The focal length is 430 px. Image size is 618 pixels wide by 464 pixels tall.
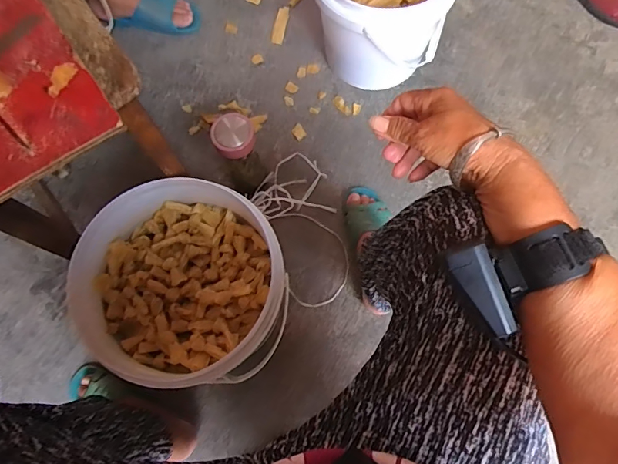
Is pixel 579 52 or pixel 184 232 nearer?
pixel 184 232

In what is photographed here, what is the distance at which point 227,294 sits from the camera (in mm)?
572

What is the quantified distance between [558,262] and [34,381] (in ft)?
2.65

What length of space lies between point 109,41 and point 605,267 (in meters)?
0.46

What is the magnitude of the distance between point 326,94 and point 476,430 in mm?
708

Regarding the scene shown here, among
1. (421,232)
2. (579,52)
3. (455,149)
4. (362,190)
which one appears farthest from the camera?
(579,52)

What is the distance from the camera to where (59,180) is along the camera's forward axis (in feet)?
2.68

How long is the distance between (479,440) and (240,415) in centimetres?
47.2

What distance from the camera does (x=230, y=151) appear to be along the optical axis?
0.68 m

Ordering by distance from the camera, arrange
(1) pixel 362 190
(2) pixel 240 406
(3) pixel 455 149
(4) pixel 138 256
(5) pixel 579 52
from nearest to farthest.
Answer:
1. (3) pixel 455 149
2. (4) pixel 138 256
3. (2) pixel 240 406
4. (1) pixel 362 190
5. (5) pixel 579 52

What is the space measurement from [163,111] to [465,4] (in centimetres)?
69.9

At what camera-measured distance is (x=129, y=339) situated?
570 millimetres

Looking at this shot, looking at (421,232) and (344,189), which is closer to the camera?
(421,232)

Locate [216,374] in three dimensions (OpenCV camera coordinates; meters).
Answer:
(-0.110, 0.169, 0.515)

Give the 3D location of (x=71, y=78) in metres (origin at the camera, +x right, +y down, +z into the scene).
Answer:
(-0.223, -0.144, 0.405)

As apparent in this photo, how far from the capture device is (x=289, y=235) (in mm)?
813

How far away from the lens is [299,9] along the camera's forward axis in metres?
0.96

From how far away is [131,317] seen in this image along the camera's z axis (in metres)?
0.58

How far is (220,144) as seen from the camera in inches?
26.14

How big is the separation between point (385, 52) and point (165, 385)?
62.7cm

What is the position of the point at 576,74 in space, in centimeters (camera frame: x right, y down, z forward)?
(55.1, -32.5, 89.4)

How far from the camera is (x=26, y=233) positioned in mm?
503
